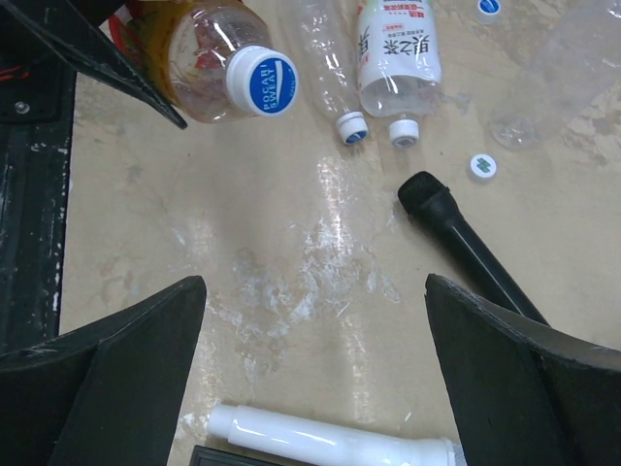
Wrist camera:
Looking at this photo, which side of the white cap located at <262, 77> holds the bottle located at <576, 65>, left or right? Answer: right
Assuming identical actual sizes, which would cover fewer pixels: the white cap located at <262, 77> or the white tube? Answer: the white tube
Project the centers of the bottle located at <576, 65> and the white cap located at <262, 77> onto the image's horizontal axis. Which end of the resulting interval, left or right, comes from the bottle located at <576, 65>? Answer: right
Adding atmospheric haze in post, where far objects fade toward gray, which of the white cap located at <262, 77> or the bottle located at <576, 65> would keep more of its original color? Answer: the white cap
